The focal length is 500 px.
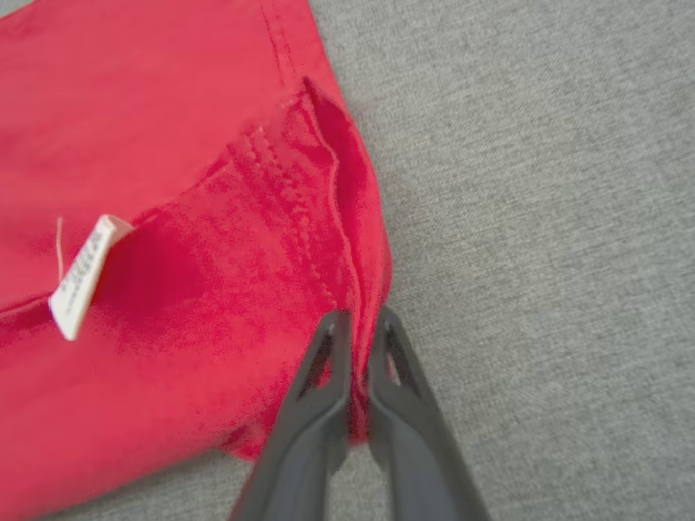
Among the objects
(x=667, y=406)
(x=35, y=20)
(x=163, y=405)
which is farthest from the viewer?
(x=35, y=20)

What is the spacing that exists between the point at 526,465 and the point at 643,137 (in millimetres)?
93

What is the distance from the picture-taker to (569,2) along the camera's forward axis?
0.535 feet

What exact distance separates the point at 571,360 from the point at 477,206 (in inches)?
1.88

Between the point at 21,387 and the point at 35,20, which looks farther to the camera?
the point at 35,20

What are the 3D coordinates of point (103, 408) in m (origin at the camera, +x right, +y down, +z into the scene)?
(-0.069, 0.042, 0.137)

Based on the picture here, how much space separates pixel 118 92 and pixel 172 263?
0.088 m

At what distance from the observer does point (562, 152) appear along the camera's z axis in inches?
5.57

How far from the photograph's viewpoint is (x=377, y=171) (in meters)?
0.152

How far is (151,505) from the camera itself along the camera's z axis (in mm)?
131

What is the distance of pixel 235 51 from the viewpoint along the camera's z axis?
184mm

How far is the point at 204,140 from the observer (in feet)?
0.545

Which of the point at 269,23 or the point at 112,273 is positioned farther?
the point at 269,23

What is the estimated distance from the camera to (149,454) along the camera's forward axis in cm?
13.0

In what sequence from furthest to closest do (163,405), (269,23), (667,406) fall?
(269,23), (163,405), (667,406)

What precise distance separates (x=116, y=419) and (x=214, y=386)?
0.099 feet

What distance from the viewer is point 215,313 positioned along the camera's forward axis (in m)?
0.138

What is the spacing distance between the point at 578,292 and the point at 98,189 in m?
0.153

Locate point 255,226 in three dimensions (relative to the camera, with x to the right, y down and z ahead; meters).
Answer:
(-0.025, -0.009, 0.136)

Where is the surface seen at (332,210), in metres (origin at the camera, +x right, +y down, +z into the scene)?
(-0.004, -0.013, 0.126)

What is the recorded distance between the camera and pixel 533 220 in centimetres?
13.6

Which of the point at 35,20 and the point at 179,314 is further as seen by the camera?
the point at 35,20
